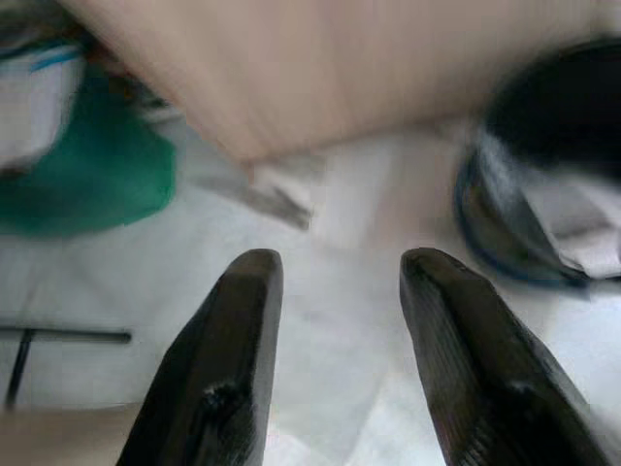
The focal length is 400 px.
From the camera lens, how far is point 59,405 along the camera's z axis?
791 mm

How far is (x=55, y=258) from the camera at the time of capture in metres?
0.860

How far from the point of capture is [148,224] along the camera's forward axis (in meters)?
0.829

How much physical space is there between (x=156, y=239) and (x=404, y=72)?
1.877 feet

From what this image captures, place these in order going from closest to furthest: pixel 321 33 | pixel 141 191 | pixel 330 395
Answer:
pixel 321 33 → pixel 330 395 → pixel 141 191

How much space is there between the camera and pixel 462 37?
51.0cm

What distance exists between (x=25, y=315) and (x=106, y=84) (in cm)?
51.7

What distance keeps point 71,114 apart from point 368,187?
0.539 meters

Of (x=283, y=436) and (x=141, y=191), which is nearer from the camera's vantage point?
(x=283, y=436)

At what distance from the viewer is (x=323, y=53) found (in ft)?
1.646

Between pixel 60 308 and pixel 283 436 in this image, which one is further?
pixel 60 308

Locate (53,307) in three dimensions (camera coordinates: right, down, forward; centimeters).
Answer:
(-54.7, 16.1, 83.6)

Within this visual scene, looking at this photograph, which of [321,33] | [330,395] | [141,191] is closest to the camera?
[321,33]

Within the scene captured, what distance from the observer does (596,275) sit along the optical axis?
361mm

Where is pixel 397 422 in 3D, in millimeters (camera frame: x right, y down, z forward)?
(132, 297, 610)

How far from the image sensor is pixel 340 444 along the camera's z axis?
0.622 meters

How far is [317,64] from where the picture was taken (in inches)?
20.40

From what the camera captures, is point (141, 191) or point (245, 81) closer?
point (245, 81)

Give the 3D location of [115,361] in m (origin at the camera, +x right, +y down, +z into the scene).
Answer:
(-0.389, 0.259, 0.782)

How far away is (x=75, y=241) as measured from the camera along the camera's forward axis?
0.859 m

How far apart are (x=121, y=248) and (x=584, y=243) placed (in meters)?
0.803

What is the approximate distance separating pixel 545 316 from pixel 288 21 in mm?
548

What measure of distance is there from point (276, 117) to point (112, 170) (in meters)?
0.336
